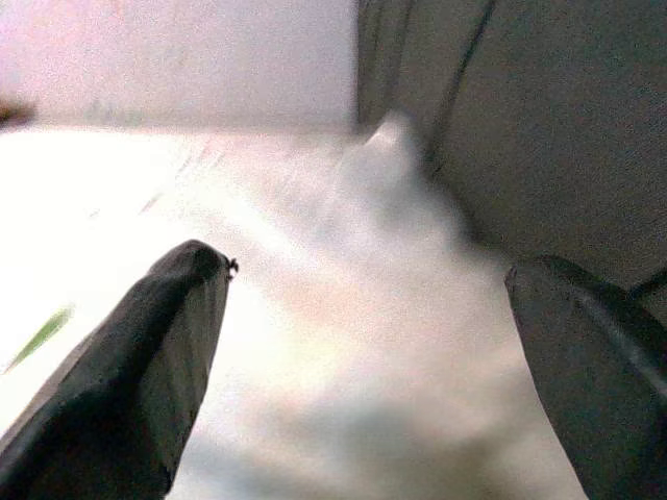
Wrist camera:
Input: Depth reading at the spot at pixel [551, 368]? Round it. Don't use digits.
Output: Three inches.
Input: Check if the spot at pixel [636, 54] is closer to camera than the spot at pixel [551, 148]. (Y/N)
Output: Y.
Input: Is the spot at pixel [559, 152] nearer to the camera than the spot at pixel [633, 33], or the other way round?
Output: The spot at pixel [633, 33].
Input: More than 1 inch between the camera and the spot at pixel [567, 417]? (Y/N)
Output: Y.
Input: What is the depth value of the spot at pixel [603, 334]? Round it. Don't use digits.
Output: Three inches.
